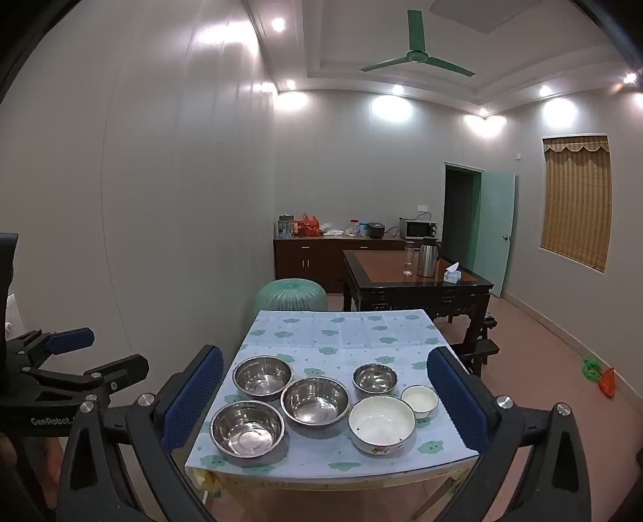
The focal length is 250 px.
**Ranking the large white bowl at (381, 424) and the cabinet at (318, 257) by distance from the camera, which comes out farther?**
The cabinet

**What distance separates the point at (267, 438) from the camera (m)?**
Roughly 0.49 m

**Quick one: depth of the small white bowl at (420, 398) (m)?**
Roughly 0.60 m

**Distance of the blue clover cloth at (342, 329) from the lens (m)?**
Roughly 1.00 m

